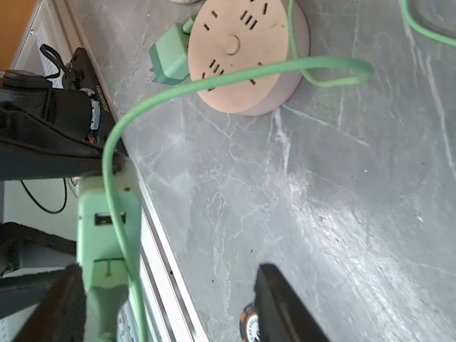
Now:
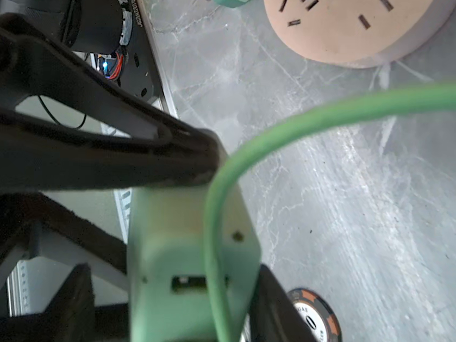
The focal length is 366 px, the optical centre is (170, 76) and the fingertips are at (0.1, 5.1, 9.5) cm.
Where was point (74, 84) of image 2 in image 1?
[43, 135]
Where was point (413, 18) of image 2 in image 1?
[278, 72]
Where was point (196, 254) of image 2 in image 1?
[104, 200]
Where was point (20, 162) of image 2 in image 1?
[15, 162]
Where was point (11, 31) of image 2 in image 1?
[5, 108]
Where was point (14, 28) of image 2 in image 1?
[7, 107]
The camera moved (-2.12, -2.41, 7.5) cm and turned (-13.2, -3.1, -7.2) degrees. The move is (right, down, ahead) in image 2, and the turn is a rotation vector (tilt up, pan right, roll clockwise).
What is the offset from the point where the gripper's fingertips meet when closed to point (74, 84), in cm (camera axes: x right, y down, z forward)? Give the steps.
Same point in image 1: (43, 135)
Lens distortion: small, but non-square pixels can throw off triangulation
Estimated depth ≈ 11.0 cm
Right of the camera = (x - centre x) × depth / focal length = (74 - 170) × 11.0 / 366 = -2.9 cm
Down from the camera = (y - centre y) × depth / focal length = (84 - 76) × 11.0 / 366 = 0.2 cm
From the fingertips = (right, down, depth) - fingertips = (-2.9, 0.2, 11.0) - (0.1, 5.1, 9.5) = (-3.0, -4.9, 1.5) cm
Between the fingers? no
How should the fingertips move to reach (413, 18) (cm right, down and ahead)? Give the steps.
Same point in image 1: (278, 72)
Lens distortion: small
With the camera's turn undone = (278, 72) rotated by (13.2, 3.1, 7.2) degrees = (308, 1)
Disparity in x = 308 - 413 = -105 px
Pixels from centre = 308 - 170 = 138 px
Depth = (focal length × move right - pixels from centre × move ahead) / disparity = (366 × (-2.12) - 138 × 7.5) / (-105) = (-775.92 - 1035) / (-105) = -1810.92 / (-105) = 17.2 cm
Right of the camera ≈ 11.4 cm
Down from the camera ≈ -2.5 cm
From the fingertips = (right, down, depth) - fingertips = (11.4, -2.5, 17.2) - (0.1, 5.1, 9.5) = (11.3, -7.6, 7.7) cm
Between the fingers? no
